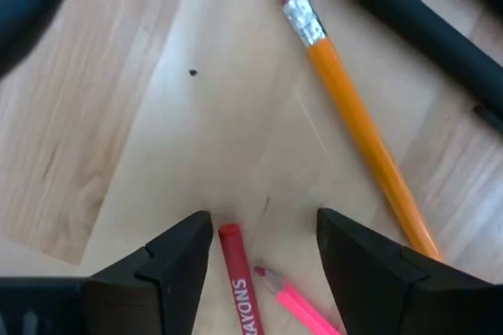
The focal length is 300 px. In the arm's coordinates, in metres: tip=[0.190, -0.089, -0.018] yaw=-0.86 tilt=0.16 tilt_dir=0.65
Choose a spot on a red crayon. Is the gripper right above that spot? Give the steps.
Red crayon: at (238, 285)
Where the gripper would land: (264, 223)
Gap right in the picture ~ -0.010 m
Gap up in the picture ~ -0.021 m
Picture right, in the arm's axes = (cos(yaw), sin(yaw)) = (cos(-0.86), sin(-0.86)) = (0.652, -0.758)
Picture up, in the arm's axes = (-sin(yaw), cos(yaw)) = (0.758, 0.652)
Move = gap right * picture right + gap up * picture up = -0.010 * (0.652, -0.758) + (-0.021) * (0.758, 0.652) = (-0.022, -0.006) m
Target = tip + move = (0.190, -0.089) + (-0.022, -0.006) = (0.168, -0.095) m
Distance to move = sqrt((-0.022)**2 + (-0.006)**2) = 0.023 m
Lined up (within 0.02 m)? 0.023 >= 0.02, so no
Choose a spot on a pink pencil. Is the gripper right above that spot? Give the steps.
Pink pencil: at (298, 305)
Where the gripper would land: (264, 223)
Gap right in the picture ~ 0.012 m
Gap up in the picture ~ -0.030 m
Picture right, in the arm's axes = (cos(yaw), sin(yaw)) = (cos(-0.86), sin(-0.86)) = (0.652, -0.758)
Picture up, in the arm's axes = (-sin(yaw), cos(yaw)) = (0.758, 0.652)
Move = gap right * picture right + gap up * picture up = 0.012 * (0.652, -0.758) + (-0.030) * (0.758, 0.652) = (-0.015, -0.029) m
Target = tip + move = (0.190, -0.089) + (-0.015, -0.029) = (0.175, -0.118) m
Distance to move = sqrt((-0.015)**2 + (-0.029)**2) = 0.033 m
Lined up (within 0.02 m)? 0.033 >= 0.02, so no
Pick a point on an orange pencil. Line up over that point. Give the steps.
Orange pencil: at (360, 126)
Where the gripper would land: (264, 223)
Gap right in the picture ~ 0.029 m
Gap up in the picture ~ 0.035 m
Picture right, in the arm's axes = (cos(yaw), sin(yaw)) = (cos(-0.86), sin(-0.86)) = (0.652, -0.758)
Picture up, in the arm's axes = (-sin(yaw), cos(yaw)) = (0.758, 0.652)
Move = gap right * picture right + gap up * picture up = 0.029 * (0.652, -0.758) + 0.035 * (0.758, 0.652) = (0.045, 0.001) m
Target = tip + move = (0.190, -0.089) + (0.045, 0.001) = (0.235, -0.088) m
Distance to move = sqrt(0.045**2 + 0.001**2) = 0.045 m
Already lined up (within 0.02 m)? 0.045 >= 0.02, so no
